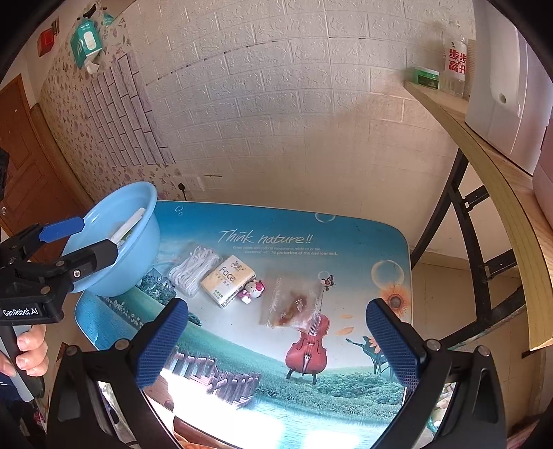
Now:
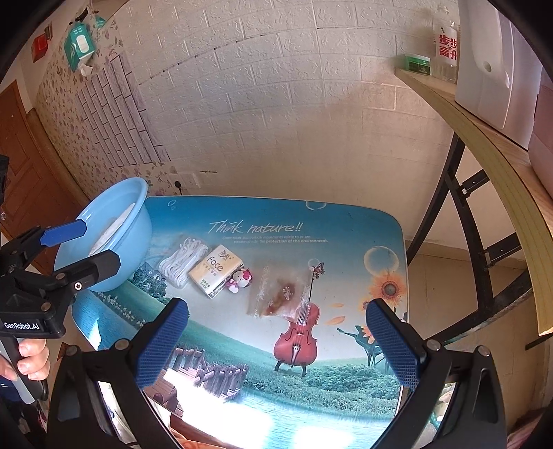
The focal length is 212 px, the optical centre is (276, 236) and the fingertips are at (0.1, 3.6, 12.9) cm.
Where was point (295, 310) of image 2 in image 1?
[307, 321]
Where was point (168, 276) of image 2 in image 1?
[179, 284]
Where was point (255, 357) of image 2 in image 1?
[267, 365]
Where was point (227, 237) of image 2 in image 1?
[238, 247]
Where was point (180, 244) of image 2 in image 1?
[190, 252]
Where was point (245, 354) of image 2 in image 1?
[258, 362]
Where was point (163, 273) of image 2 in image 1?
[173, 281]
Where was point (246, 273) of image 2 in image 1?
[258, 284]
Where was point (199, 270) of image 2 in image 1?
[211, 280]
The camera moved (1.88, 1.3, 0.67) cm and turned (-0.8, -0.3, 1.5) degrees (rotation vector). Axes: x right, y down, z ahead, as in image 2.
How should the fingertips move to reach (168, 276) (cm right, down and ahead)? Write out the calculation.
Match in image 1: (179, 284)
Lens distortion: too large to triangulate
Estimated depth: about 28.5 cm
Right of the camera: about -16.3 cm
Down from the camera: about 6.0 cm
From the fingertips = (right, down, depth) - fingertips = (-16.3, 6.0, 28.5) - (0.1, 3.6, 12.9) = (-16.4, 2.4, 15.6) cm
Between the fingers? no
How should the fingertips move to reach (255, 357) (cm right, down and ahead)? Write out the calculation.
Match in image 1: (267, 365)
Lens distortion: too large to triangulate
Estimated depth: about 21.1 cm
Right of the camera: about -2.4 cm
Down from the camera: about 13.7 cm
From the fingertips = (right, down, depth) - fingertips = (-2.4, 13.7, 21.1) - (0.1, 3.6, 12.9) = (-2.5, 10.1, 8.2) cm
Between the fingers? no
